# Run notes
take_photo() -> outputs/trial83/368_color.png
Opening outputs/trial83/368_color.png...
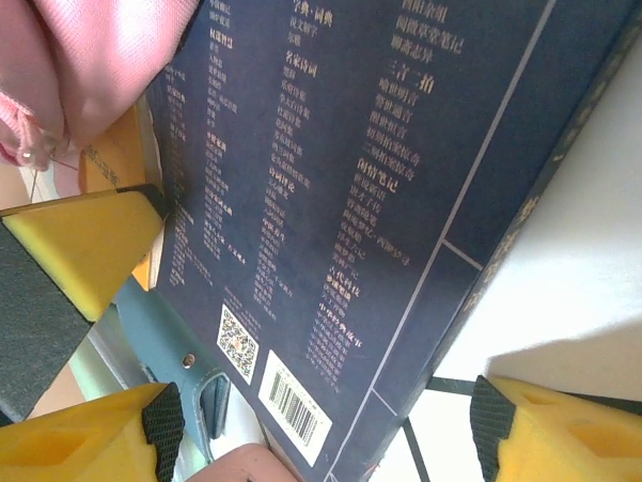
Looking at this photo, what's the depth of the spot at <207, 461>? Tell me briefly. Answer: Its depth is about 23.7 centimeters.
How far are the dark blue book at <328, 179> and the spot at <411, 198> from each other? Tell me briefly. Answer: My estimate is 2.3 centimeters.
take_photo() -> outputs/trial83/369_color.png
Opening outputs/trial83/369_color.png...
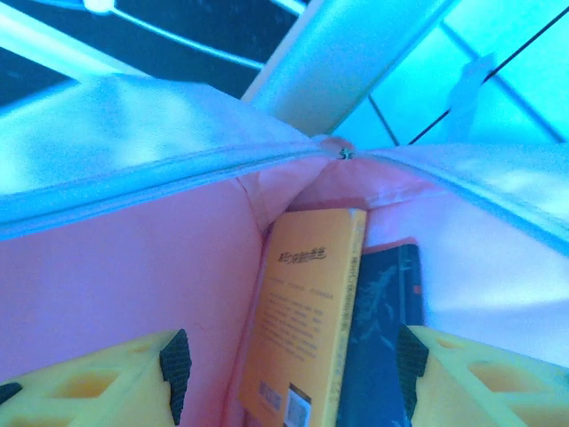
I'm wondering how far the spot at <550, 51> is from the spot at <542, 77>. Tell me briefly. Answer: Straight line: 2.1 centimeters.
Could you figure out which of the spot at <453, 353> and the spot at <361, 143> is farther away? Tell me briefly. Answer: The more distant is the spot at <361, 143>.
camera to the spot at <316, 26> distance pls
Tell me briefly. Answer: Depth: 36.3 centimeters.
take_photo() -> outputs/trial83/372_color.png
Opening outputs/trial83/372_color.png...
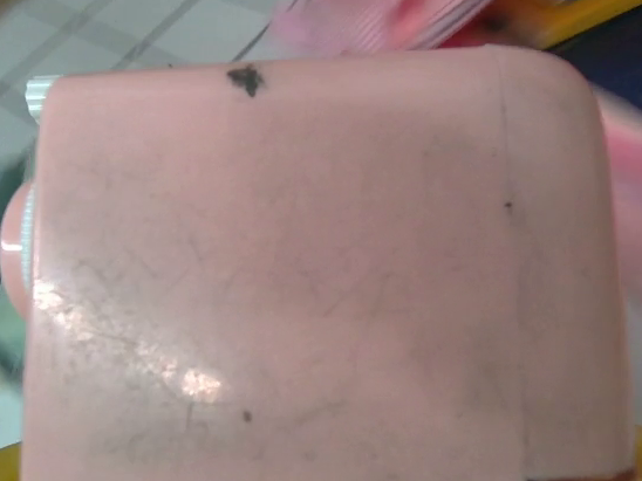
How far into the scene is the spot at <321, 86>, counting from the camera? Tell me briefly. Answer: Looks like 5.6 centimeters.
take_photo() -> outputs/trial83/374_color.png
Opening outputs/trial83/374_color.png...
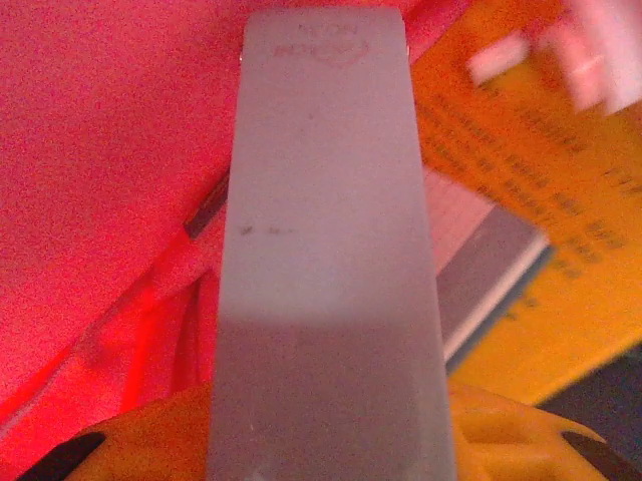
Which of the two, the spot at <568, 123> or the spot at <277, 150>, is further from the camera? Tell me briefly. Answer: The spot at <568, 123> is the farther one.
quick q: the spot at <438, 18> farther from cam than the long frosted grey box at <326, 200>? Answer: Yes
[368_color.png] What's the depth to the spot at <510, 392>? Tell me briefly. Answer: 8.0 centimeters from the camera.
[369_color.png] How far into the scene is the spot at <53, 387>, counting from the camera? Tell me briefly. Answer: Roughly 6.4 centimeters.
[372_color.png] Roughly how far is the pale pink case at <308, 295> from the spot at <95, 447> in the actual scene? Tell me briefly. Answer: Close to 3.0 centimeters.
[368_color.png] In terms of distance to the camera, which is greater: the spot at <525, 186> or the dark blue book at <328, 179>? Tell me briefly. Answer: It would be the dark blue book at <328, 179>.
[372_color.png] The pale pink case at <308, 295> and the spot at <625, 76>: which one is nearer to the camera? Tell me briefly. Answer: The pale pink case at <308, 295> is the nearer one.
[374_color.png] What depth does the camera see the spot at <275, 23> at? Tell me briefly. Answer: 8.1 centimeters, roughly.
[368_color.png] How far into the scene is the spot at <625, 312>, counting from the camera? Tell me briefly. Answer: Maybe 6.7 centimeters.
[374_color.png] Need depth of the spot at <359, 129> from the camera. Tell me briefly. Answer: It's 7.2 centimeters away.
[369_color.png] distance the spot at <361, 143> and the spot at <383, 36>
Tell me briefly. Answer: It's about 11.6 centimeters.
